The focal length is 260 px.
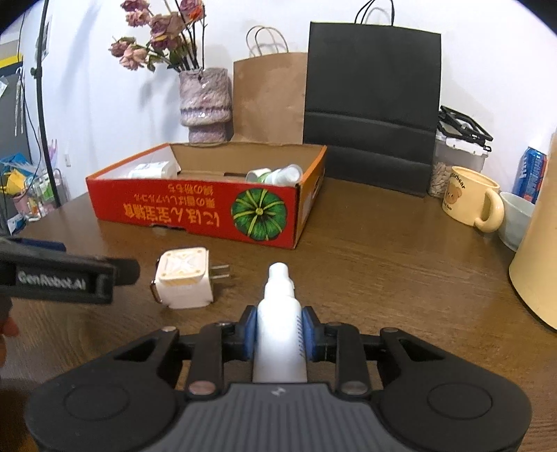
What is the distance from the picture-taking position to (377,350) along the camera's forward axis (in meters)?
0.087

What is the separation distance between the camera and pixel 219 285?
0.226 meters

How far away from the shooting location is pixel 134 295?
0.209 meters

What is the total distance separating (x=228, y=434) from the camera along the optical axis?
4.1cm

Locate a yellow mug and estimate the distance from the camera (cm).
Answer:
(469, 198), 32.1 cm

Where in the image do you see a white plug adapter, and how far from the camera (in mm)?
[184, 278], 183 mm

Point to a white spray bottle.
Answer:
[278, 313]

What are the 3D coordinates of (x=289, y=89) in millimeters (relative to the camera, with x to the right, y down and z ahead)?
(22, -349, 480)

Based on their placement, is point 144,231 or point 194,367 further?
point 144,231

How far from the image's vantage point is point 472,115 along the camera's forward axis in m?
0.386

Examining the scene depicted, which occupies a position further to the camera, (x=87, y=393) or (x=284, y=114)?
(x=284, y=114)

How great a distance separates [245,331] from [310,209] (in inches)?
10.20

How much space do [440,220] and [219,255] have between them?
333 mm

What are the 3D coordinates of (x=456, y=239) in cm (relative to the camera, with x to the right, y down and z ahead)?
(24.8, -1.8, 30.3)

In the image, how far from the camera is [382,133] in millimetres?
412

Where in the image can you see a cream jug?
(536,250)

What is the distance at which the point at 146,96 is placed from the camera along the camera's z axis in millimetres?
708

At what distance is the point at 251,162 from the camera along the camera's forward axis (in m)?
0.465

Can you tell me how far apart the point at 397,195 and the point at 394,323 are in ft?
1.015

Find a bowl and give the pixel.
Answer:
(515, 222)

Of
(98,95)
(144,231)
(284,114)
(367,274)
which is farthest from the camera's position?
(98,95)

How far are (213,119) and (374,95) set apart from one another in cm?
37.2
